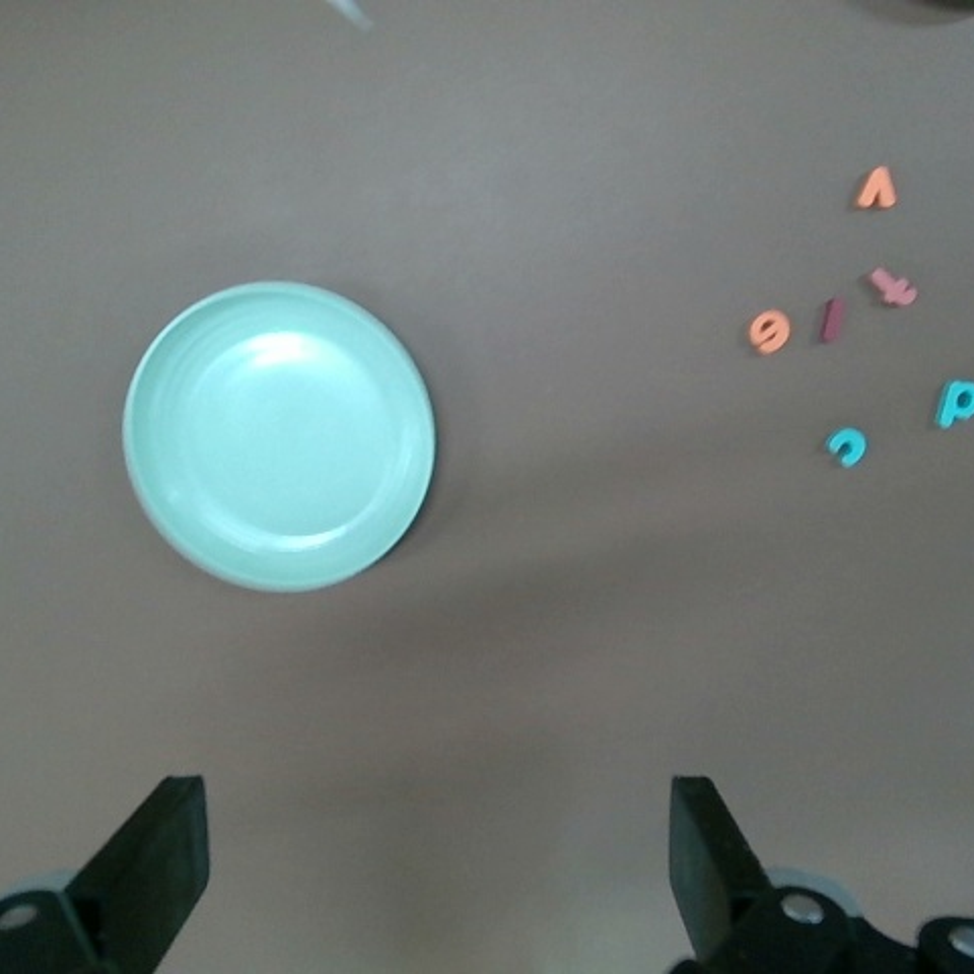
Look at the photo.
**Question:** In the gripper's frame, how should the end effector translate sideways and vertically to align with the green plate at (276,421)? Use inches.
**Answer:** left by 5.1 inches; up by 3.2 inches

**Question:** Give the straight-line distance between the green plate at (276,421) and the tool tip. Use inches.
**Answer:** 15.5 inches

